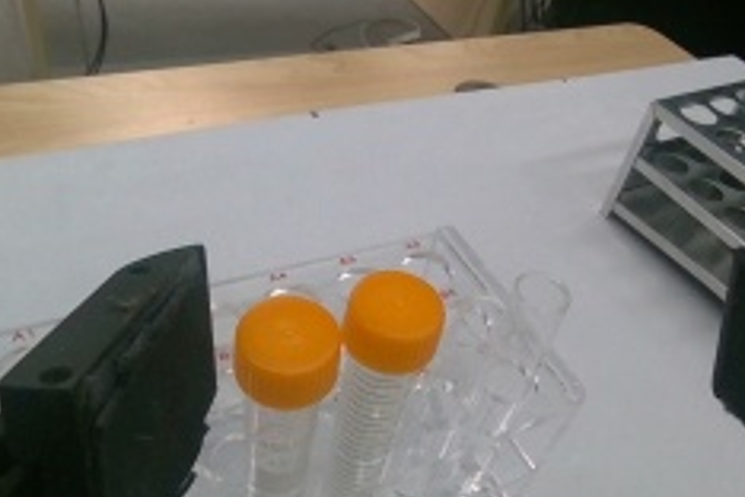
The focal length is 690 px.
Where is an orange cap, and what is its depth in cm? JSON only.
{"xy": [288, 329], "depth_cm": 13.5}
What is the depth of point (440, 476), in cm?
21.5
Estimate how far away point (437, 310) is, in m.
0.15
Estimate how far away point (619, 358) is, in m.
0.32
